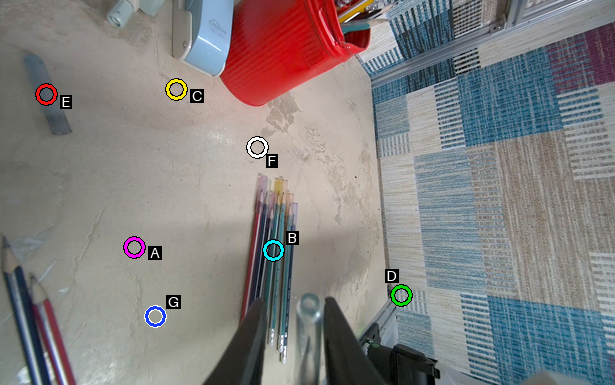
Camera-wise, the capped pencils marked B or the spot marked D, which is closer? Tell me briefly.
It's the capped pencils marked B.
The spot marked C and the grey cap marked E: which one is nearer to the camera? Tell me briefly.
The grey cap marked E, I think.
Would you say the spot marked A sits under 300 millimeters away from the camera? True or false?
True
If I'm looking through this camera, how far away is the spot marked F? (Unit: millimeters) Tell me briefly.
That's 285 millimeters.
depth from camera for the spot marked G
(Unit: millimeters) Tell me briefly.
Its depth is about 176 millimeters.
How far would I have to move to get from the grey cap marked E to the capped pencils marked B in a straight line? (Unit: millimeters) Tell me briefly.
I'd say 236 millimeters.
